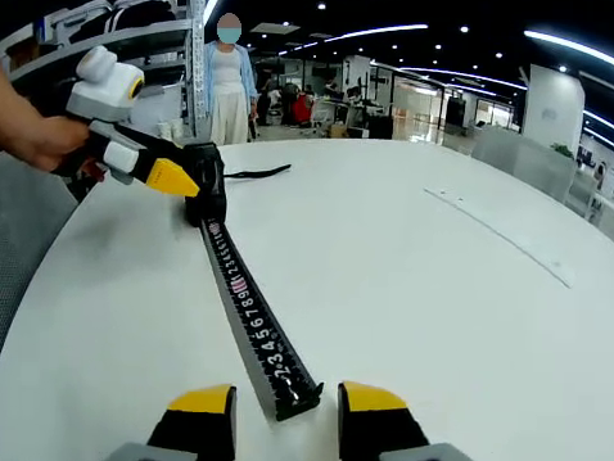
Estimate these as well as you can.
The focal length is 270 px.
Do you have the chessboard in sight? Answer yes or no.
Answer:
no
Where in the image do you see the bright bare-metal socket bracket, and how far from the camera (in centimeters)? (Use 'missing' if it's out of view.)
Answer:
missing
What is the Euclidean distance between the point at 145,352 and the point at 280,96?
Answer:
568.5 cm
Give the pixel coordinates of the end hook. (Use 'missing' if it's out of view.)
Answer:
297,401
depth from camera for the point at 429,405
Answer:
12.3 cm
